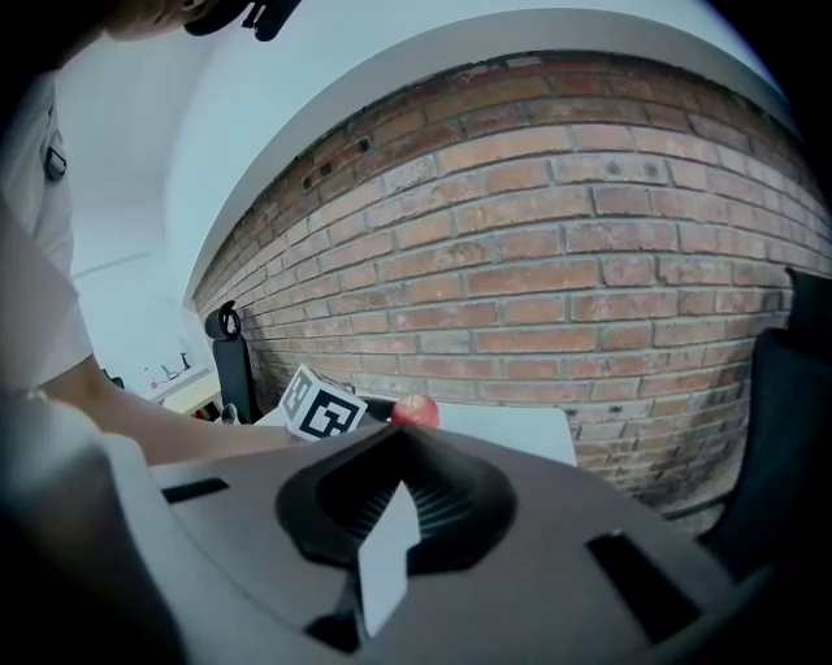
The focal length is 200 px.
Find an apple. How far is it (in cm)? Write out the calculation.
Pixel: (414, 411)
Endpoints: (391, 411), (438, 411)
Span in the image = 438 - 391 = 47 px
True span ≈ 7.5 cm
Depth = focal length * true span / span in the image = 200 * 7.5 / 47 = 31.9 cm
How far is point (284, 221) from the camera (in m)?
0.48
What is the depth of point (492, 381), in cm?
39.5
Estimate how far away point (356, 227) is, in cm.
39.9
